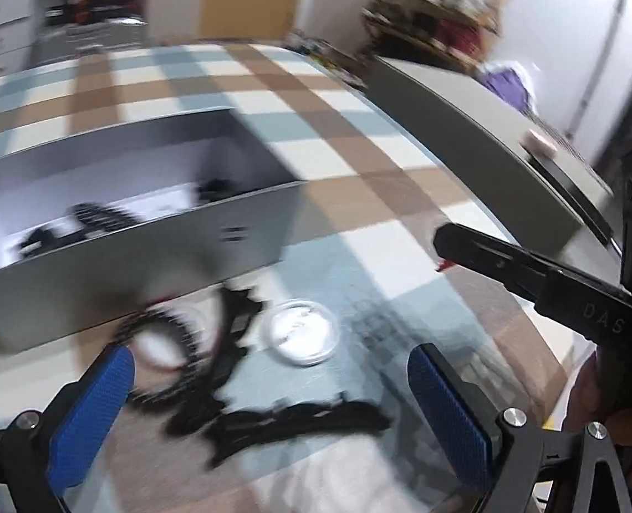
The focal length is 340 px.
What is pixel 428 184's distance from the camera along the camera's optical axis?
0.34 m

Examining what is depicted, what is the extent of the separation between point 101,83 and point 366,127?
1.134 ft

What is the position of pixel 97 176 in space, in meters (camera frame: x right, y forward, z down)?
(-0.142, 0.188, -0.054)

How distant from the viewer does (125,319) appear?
163 millimetres

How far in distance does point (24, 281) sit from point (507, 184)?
48.8 cm

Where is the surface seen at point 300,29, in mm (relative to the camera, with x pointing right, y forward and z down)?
(-63, 2119, -1670)

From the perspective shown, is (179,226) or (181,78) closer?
(179,226)

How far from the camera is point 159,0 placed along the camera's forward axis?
1.10 meters

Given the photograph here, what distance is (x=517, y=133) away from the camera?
0.46m

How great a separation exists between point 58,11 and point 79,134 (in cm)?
143.3

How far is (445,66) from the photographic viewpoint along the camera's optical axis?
131.2cm

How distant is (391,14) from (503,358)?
1692 mm

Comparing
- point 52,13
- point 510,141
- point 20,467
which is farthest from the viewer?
point 52,13

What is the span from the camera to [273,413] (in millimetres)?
149

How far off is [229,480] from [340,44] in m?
2.38

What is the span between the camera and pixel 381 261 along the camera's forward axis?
0.25 meters

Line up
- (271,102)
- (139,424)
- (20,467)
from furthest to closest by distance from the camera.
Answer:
(271,102)
(139,424)
(20,467)

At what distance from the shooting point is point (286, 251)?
0.23 metres

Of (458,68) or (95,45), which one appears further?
(458,68)

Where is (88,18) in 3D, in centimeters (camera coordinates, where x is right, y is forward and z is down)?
(-84.0, 85.4, -93.9)

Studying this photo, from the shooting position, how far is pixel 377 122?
0.41 metres

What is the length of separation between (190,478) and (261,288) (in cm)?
11.6

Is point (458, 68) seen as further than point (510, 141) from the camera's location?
Yes
